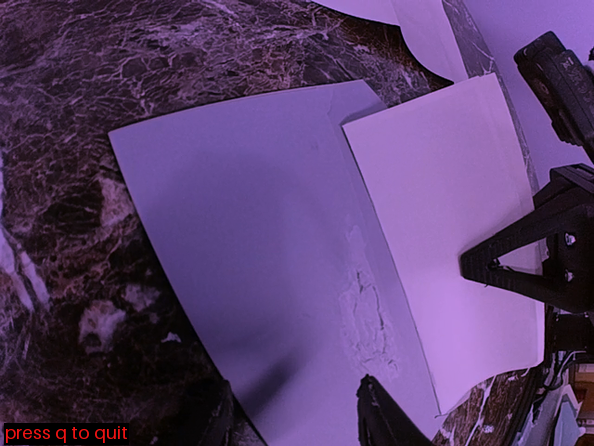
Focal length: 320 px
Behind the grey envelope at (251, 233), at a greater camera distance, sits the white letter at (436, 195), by 3.8 cm.
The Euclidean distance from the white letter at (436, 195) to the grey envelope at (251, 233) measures 9.7 cm.
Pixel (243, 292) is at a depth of 10.5 cm.
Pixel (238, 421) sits 9.5 cm from the camera.
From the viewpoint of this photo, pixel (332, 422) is 11.8 cm away.
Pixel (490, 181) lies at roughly 13.7 cm from the camera.
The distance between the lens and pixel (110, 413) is 7.3 cm.
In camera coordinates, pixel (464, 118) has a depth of 13.1 cm.
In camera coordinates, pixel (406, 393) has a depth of 14.9 cm.
